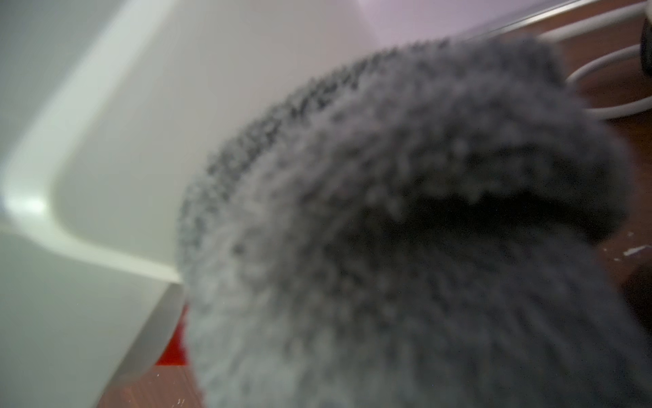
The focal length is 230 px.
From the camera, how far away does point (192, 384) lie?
0.957 ft

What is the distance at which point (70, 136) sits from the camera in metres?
0.045

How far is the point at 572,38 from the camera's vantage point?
0.589 ft

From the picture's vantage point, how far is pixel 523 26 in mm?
214

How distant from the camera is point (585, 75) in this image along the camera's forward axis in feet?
0.541

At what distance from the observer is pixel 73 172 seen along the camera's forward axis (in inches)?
1.83

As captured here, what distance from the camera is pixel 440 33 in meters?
0.274

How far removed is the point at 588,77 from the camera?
16.4cm

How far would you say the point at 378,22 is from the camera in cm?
29.3
